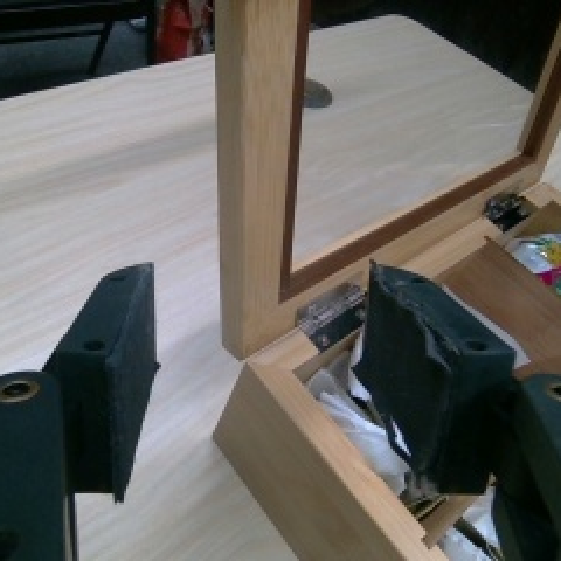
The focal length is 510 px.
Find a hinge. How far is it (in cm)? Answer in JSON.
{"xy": [328, 321], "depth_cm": 20.3}
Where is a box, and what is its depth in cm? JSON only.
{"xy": [342, 520], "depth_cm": 17.2}
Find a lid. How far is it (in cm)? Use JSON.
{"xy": [372, 169], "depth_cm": 20.2}
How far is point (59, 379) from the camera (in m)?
0.079
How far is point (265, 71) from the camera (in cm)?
13.0
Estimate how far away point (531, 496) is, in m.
0.062
